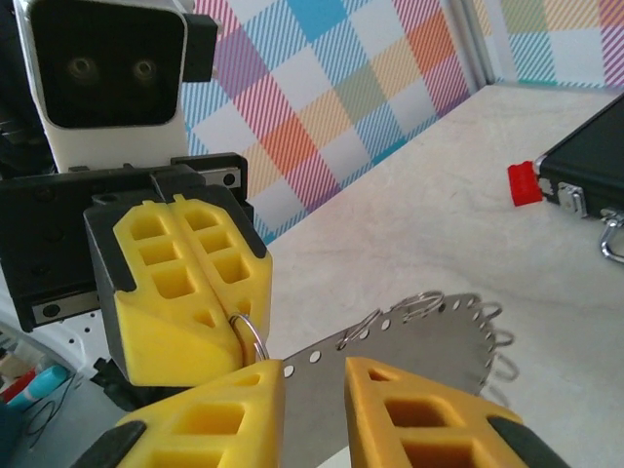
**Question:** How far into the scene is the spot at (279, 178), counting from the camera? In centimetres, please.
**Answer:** 76.7 centimetres

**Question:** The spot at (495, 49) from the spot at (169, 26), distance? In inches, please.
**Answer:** 31.6 inches

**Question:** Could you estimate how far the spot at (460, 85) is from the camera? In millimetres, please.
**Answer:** 812 millimetres

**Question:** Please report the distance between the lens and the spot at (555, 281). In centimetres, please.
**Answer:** 38.3 centimetres

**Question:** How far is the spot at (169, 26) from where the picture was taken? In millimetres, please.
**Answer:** 117 millimetres

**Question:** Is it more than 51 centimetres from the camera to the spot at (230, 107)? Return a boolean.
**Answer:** True

